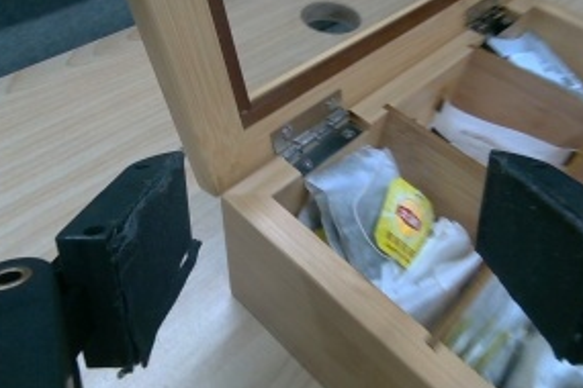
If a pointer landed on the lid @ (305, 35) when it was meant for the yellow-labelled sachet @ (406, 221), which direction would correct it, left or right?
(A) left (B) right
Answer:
(B)
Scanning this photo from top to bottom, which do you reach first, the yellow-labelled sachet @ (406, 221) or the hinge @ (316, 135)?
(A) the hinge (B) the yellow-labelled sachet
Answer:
(A)
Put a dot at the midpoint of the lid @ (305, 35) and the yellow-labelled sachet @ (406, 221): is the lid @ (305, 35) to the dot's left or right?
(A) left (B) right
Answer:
(A)
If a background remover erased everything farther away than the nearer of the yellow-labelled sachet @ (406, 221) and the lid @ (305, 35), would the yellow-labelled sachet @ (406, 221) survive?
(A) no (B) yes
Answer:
(B)
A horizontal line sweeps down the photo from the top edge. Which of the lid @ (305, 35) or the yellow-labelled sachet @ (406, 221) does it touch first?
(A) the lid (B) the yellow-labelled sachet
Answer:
(A)
